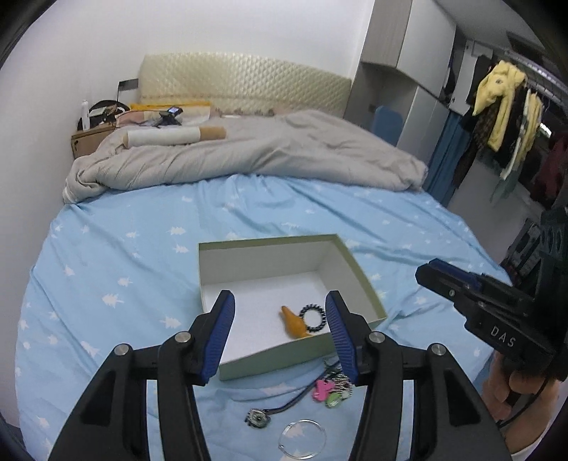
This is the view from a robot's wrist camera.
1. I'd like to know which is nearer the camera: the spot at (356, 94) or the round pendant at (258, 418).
That would be the round pendant at (258, 418).
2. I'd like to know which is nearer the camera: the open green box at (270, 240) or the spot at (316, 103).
That would be the open green box at (270, 240).
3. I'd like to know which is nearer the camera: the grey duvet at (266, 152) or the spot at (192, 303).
That would be the spot at (192, 303).
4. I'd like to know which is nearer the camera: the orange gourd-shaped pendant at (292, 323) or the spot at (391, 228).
That would be the orange gourd-shaped pendant at (292, 323).
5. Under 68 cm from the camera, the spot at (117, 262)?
yes
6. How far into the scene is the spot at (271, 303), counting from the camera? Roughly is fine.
38 cm or so.
